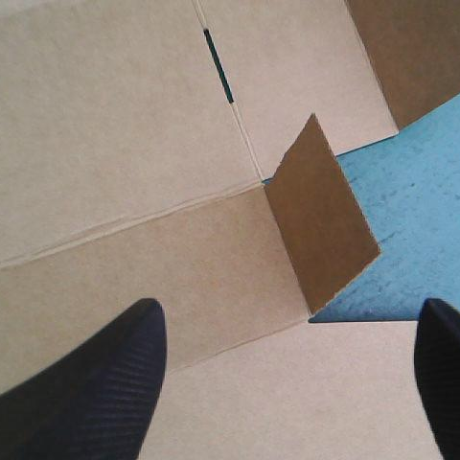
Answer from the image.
The TCP must translate sideways to align with the box @ 124,192, by 0.111 m left.
